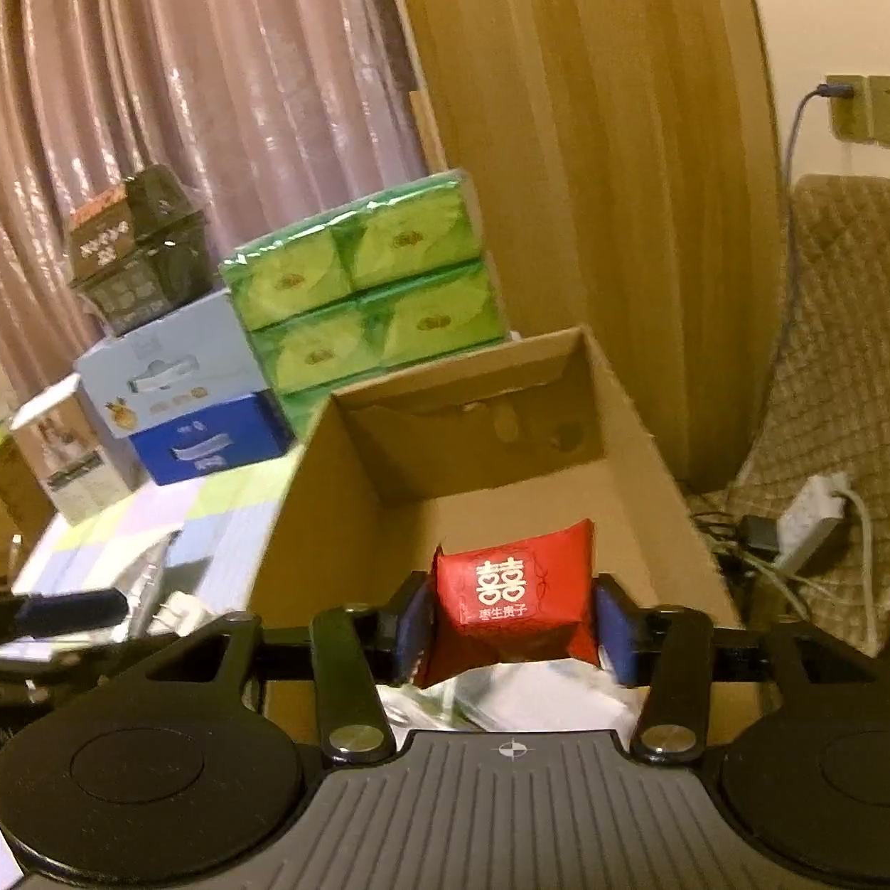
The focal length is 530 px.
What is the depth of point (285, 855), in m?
0.036
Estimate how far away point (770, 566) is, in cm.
67.0
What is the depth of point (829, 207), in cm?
52.1
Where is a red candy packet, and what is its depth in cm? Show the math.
Location: (515, 603)
Edges: (498, 547), (513, 662)
Apparent size = √((513 − 498)² + (662 − 547)²) = 116 px
True size ≈ 3.0 cm
Distance from the camera = focal length × true size ÷ apparent size = 530 × 3.0 ÷ 116 = 13.7 cm
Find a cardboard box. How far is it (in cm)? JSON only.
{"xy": [187, 362], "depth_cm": 52.2}
